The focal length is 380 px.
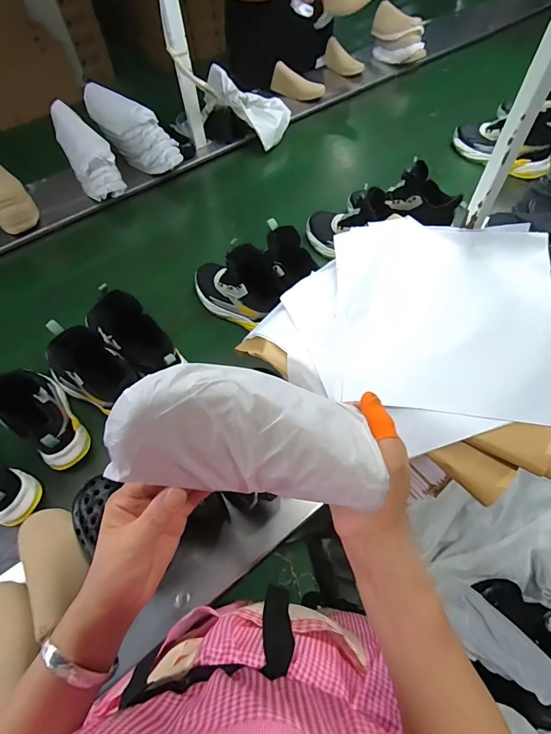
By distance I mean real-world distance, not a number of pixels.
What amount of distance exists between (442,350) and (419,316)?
0.200 feet

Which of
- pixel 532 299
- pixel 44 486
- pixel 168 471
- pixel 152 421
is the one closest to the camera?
pixel 152 421

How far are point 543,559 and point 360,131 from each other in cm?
136.4

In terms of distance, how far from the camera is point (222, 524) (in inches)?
24.44

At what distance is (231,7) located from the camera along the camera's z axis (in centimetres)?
138.2

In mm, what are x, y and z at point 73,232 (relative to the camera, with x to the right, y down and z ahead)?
(-554, -369, 1034)

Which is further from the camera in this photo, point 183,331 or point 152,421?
point 183,331

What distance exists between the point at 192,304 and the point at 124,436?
0.730m

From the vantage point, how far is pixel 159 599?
1.864 feet

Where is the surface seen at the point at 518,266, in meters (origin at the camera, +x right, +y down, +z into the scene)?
(0.380, -0.157, 0.592)

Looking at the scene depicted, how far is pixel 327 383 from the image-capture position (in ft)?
1.661

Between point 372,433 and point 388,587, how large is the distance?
0.112 m

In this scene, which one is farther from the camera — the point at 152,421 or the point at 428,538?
the point at 428,538

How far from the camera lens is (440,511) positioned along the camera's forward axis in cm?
88.0

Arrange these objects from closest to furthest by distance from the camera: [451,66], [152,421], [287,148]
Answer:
[152,421]
[287,148]
[451,66]

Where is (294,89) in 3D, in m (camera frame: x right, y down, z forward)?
(0.065, -0.961, 1.309)

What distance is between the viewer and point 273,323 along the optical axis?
1.946 ft

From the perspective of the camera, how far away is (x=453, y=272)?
1.950ft

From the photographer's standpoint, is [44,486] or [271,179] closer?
[44,486]

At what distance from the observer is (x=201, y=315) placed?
0.916 metres

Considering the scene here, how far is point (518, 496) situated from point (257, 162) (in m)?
1.236

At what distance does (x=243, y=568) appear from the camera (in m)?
0.605

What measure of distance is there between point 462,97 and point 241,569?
1625 mm
